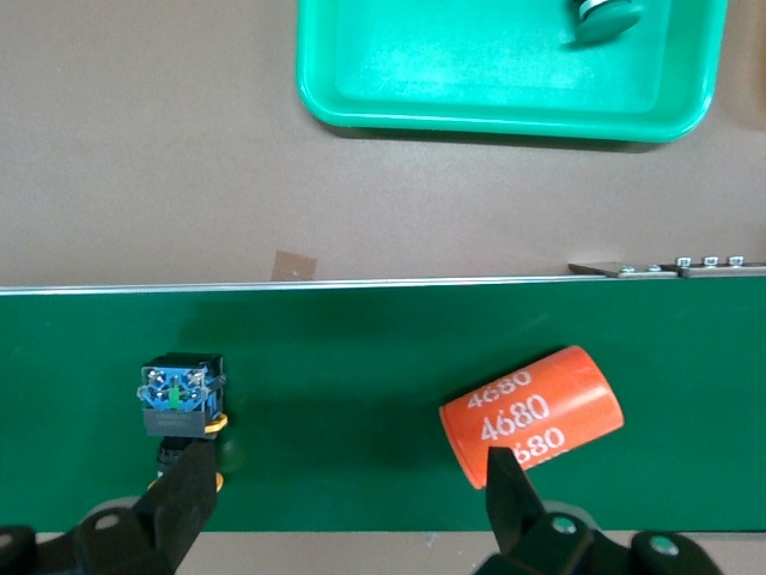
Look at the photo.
Putting the yellow-capped button at pixel (180, 401) and the orange cylinder at pixel (533, 413) in a lunchbox without changing their sideways order in the image, on which side does the orange cylinder at pixel (533, 413) end up: left or right?
right
From the camera's viewpoint, would 'go left of the orange cylinder at pixel (533, 413)' be a good hint for finding the yellow-capped button at pixel (180, 401)?
yes
